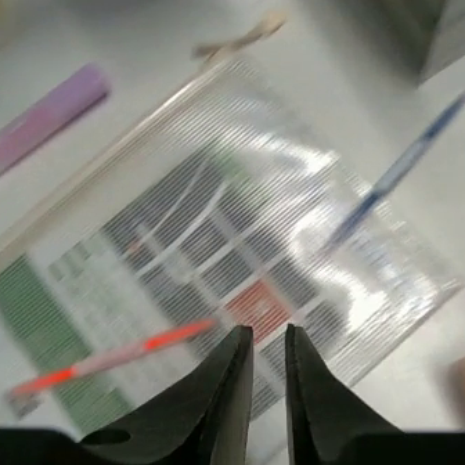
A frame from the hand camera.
Input: If the thin orange-red pen at [108, 360] were pushed a little toward the left edge of the frame, would it get farther from the centre?
Output: Yes
Input: Turned upside down, would this picture show the thin orange-red pen at [108, 360] on the gripper's left?
Output: No
Input: Taking the top-left corner as the origin, which would have the minimum y pixel coordinate, the blue pen at [407, 161] or the thin orange-red pen at [108, 360]?
Output: The blue pen
Input: If you had to point to where the blue pen at [407, 161] isn't, would you point right or left of centre?
Output: Left
